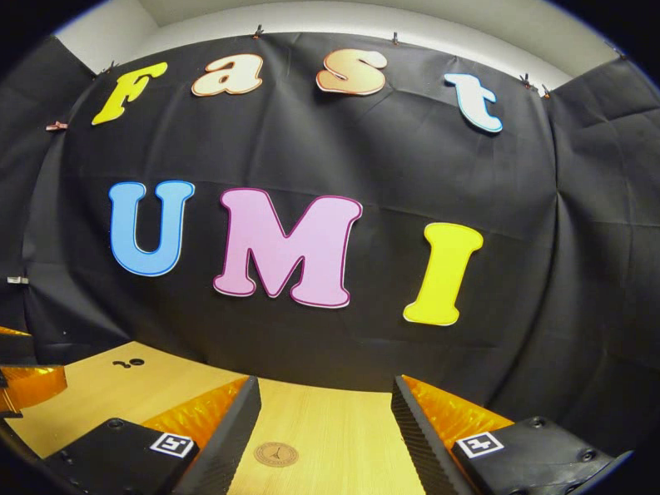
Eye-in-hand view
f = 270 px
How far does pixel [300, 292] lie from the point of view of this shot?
About 653 mm.
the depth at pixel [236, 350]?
About 676 mm.
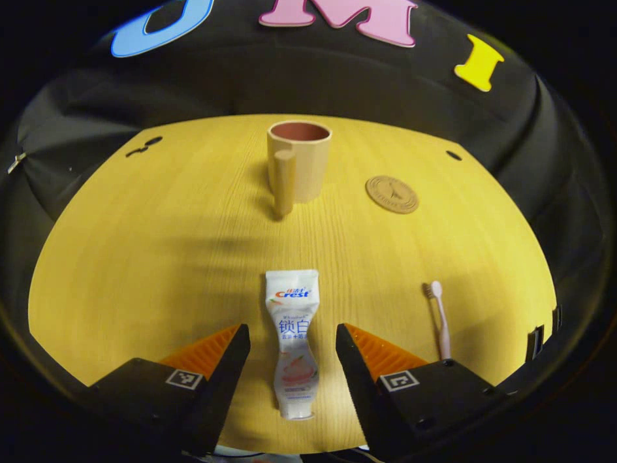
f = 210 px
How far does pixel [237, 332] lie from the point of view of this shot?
About 124 mm.
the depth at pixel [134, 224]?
About 232 mm.
